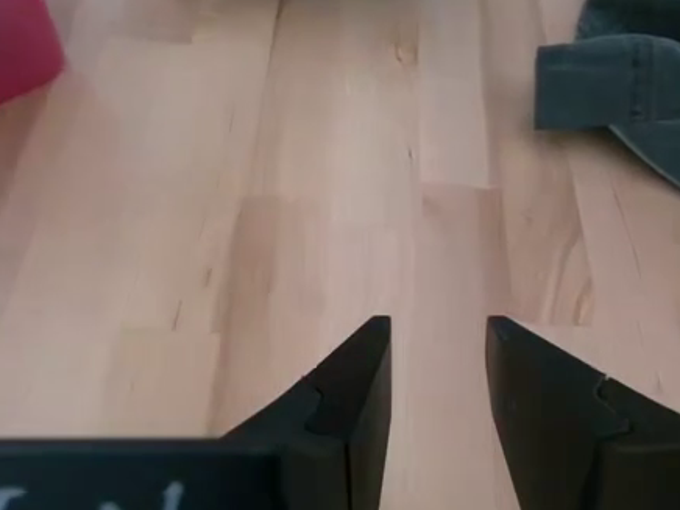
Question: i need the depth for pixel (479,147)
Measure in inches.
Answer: approx. 11.5 in

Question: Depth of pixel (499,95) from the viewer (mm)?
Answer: approx. 313 mm

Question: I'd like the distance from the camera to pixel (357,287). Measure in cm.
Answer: approx. 24.8 cm

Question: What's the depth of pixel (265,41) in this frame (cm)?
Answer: approx. 32.0 cm

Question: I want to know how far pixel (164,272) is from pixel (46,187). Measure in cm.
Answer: approx. 7.6 cm

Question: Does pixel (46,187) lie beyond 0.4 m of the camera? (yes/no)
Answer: no

